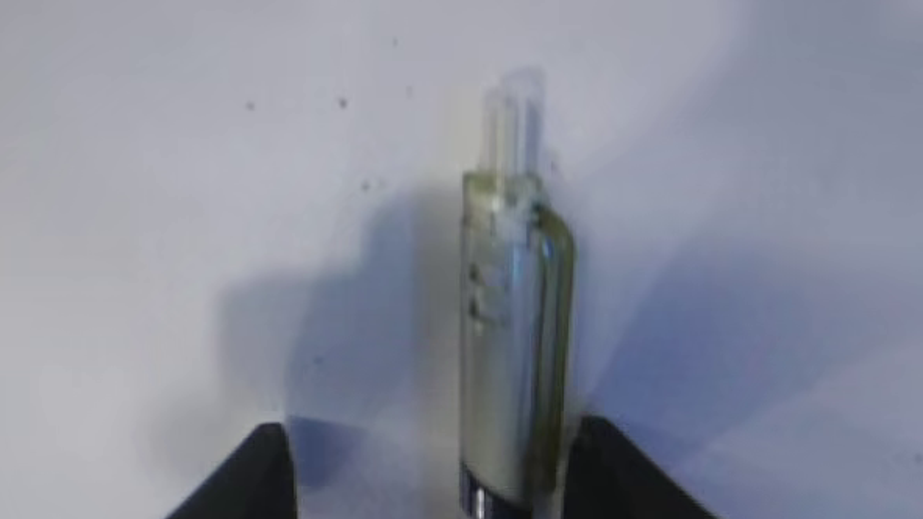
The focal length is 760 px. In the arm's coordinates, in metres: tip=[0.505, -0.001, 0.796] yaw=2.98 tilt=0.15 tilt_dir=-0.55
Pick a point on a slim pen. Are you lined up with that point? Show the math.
Slim pen: pixel (511, 407)
Spot straight below the gripper: (426, 438)
Gap right in the picture ≈ 0.012 m
Gap up in the picture ≈ 0.011 m
Picture right, in the arm's axes = (cos(yaw), sin(yaw)) = (cos(2.98), sin(2.98)) = (-0.987, 0.161)
Picture up, in the arm's axes = (-sin(yaw), cos(yaw)) = (-0.161, -0.987)
Move = gap right × picture right + gap up × picture up = 0.012 × (-0.987, 0.161) + 0.011 × (-0.161, -0.987) = (-0.014, -0.009) m
New position = tip + move = (0.505, -0.001) + (-0.014, -0.009) = (0.491, -0.010) m
Length of the move = √((-0.014)² + (-0.009)²) = 0.017 m
Lined up (within 0.02 m)? 0.017 < 0.02, so yes
